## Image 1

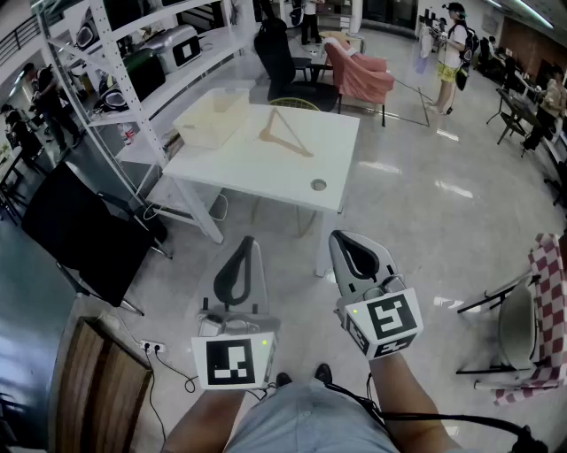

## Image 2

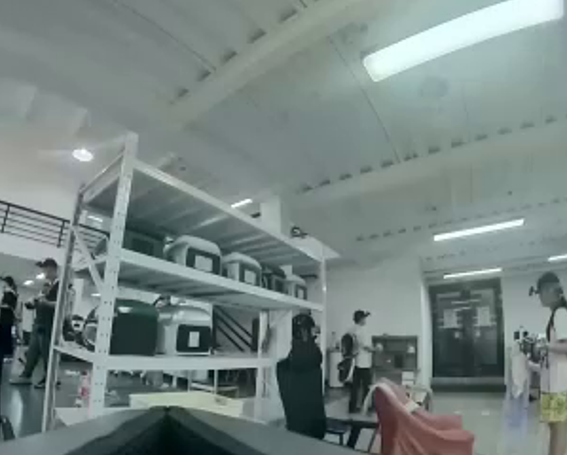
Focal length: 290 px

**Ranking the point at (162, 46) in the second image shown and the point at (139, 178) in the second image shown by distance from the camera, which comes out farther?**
Looks like the point at (162, 46) in the second image shown.

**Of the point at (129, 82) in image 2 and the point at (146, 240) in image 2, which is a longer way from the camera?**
Farther: the point at (129, 82) in image 2

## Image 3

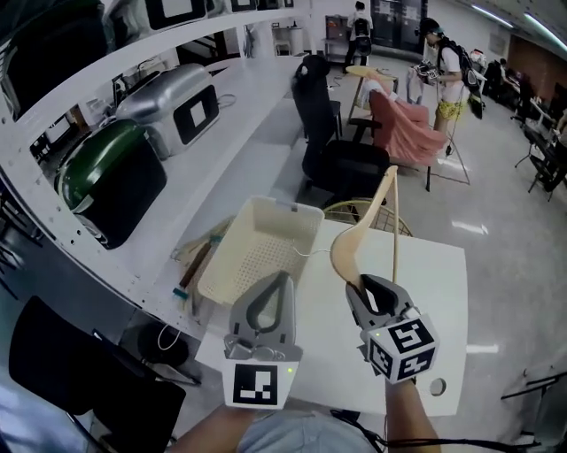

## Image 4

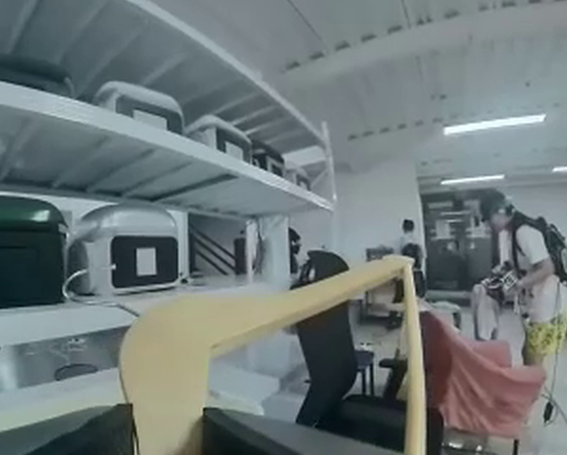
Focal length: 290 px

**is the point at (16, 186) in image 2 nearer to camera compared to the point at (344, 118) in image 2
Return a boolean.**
False

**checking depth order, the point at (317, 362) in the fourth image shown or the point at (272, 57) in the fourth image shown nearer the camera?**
The point at (317, 362) in the fourth image shown is closest.

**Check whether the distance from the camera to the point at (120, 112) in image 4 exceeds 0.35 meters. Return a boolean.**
True

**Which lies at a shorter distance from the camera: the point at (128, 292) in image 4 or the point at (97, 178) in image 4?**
Closer: the point at (128, 292) in image 4

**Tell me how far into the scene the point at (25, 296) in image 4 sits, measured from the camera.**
I'd estimate 0.40 meters.

